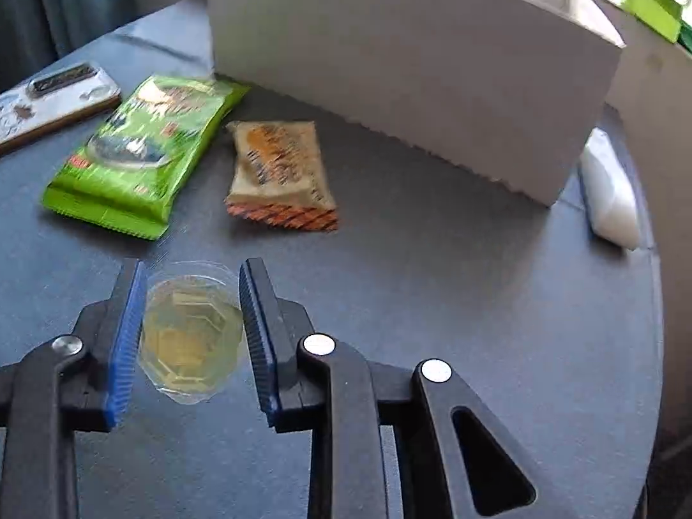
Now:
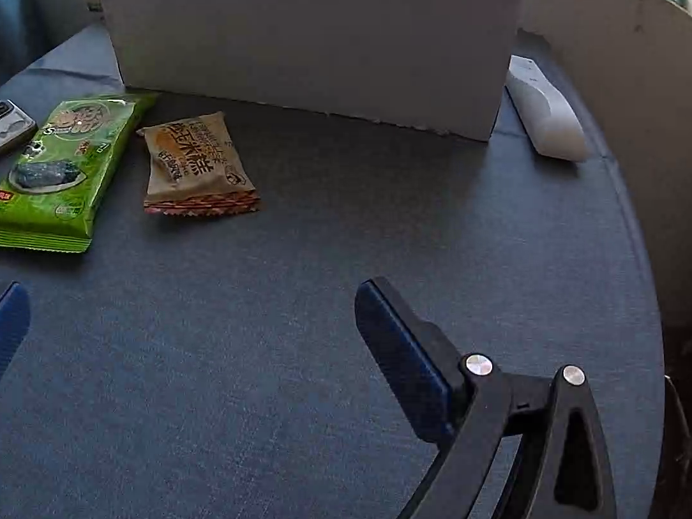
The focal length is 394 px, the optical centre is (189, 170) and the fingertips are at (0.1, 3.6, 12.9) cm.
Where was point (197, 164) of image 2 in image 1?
[285, 173]
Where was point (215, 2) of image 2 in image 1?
[323, 10]
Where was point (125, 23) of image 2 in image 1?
[227, 11]
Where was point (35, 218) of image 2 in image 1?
[112, 192]
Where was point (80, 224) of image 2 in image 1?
[159, 208]
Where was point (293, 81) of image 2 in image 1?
[384, 106]
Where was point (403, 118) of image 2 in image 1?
[479, 167]
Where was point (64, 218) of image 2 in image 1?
[143, 198]
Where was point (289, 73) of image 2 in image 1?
[382, 97]
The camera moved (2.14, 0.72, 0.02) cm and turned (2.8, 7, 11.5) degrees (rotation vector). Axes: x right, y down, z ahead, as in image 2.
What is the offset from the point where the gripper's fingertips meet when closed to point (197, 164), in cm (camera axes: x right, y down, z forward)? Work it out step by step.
In image 1: (285, 173)
Lens distortion: small
Corrected for the turn = (285, 173) rotated by (-2.8, -7, -11.5) degrees = (236, 178)
Disparity in x = 236 - 197 = 39 px
Pixels from centre = 236 - 189 = 47 px
Depth = (focal length * move right - pixels from centre * move ahead) / disparity = (394 * 2.14 - 47 * 0.02) / 39 = (843.16 - 0.94) / 39 = 842.22 / 39 = 21.6 cm
Right of the camera = (x - centre x) * depth / focal length = (197 - 189) * 21.6 / 394 = 0.4 cm
Down from the camera = (y - centre y) * depth / focal length = (164 - 170) * 21.6 / 394 = -0.3 cm
Offset = (right, down, depth) - fingertips = (0.4, -0.3, 21.6) - (0.1, 3.6, 12.9) = (0.3, -3.9, 8.7) cm
Is that point where the fingertips would close? no
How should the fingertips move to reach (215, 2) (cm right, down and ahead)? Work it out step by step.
In image 1: (323, 10)
Lens distortion: too large to triangulate
Depth by eye ~ 23.3 cm
Right of the camera ~ 1.7 cm
Down from the camera ~ -10.6 cm
Offset = (right, down, depth) - fingertips = (1.7, -10.6, 23.3) - (0.1, 3.6, 12.9) = (1.6, -14.2, 10.4) cm
Is that point where the fingertips would close? no
